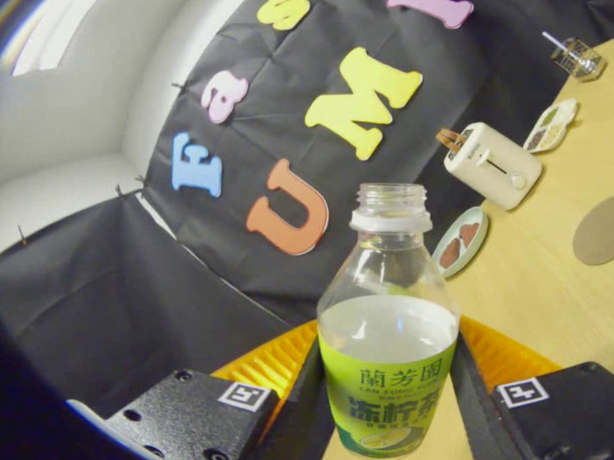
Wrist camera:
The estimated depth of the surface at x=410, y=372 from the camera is 3.5 in.
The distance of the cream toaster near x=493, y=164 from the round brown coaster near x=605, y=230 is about 10.8 in.
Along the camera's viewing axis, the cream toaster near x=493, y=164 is 16.1 in out.
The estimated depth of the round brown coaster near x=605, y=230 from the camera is 7.0 in.
